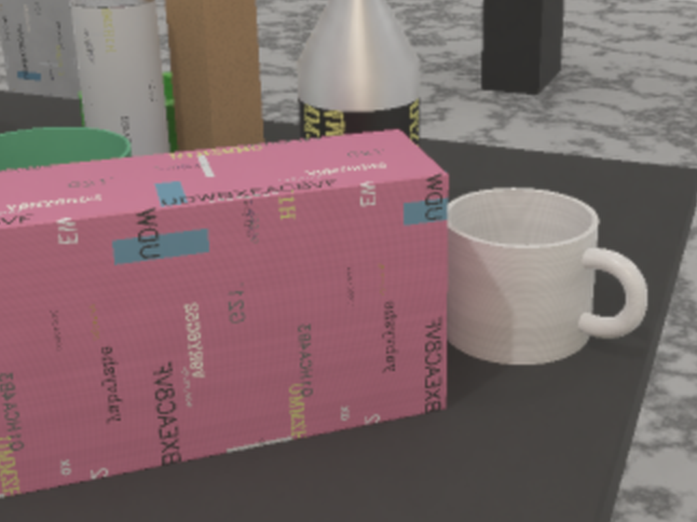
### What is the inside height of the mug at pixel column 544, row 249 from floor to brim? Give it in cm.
6 cm

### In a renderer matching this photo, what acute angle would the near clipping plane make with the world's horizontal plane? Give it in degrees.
65°

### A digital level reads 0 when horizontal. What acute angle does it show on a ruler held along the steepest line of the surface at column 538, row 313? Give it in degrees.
89°

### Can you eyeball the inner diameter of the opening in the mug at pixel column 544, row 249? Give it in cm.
7 cm

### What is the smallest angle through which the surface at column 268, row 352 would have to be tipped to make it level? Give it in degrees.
90°

